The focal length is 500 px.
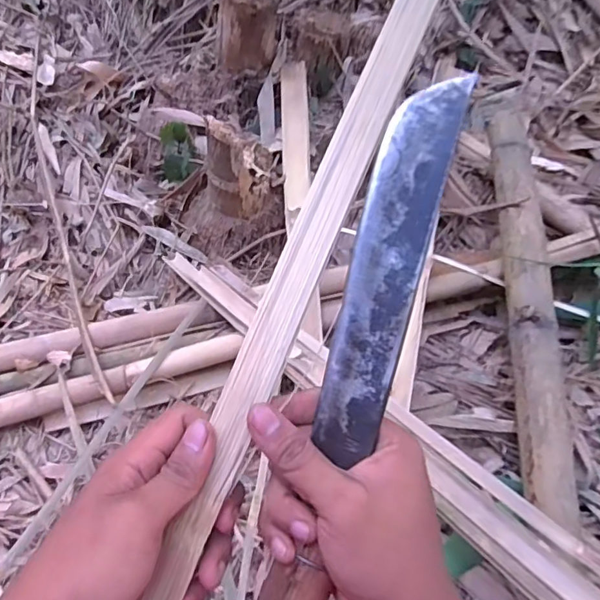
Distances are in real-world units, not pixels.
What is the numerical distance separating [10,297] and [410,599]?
890 mm

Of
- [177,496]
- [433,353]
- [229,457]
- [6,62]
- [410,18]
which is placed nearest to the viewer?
[177,496]

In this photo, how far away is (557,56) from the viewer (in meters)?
1.214

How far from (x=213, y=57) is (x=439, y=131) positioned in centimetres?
99.2

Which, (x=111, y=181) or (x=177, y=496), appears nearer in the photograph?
(x=177, y=496)

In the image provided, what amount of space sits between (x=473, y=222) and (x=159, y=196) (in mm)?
651

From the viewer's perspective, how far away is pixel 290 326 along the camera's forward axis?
0.927 ft

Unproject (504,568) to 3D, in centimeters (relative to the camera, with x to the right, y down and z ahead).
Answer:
(22.1, 30.3, 62.5)

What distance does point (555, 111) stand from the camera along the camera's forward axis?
45.42 inches

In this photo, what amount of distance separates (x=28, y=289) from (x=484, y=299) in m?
0.873

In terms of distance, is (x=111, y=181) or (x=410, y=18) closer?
(x=410, y=18)

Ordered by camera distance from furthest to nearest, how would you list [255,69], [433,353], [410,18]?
1. [255,69]
2. [433,353]
3. [410,18]

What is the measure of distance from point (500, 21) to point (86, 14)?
3.543 feet

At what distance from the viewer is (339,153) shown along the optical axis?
1.037 feet

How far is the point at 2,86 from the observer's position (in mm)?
1172

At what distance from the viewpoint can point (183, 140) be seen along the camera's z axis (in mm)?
1039

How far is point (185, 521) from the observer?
0.253 m

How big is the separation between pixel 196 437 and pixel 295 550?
0.077 m

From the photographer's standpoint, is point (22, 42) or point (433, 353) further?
point (22, 42)

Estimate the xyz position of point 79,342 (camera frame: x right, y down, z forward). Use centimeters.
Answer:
(-37.7, 7.3, 80.7)

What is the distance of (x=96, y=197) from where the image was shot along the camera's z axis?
3.457 ft

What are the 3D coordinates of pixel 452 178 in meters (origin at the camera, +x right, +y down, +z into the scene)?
(0.293, -0.246, 1.076)

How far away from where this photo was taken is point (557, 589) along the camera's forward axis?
605 millimetres
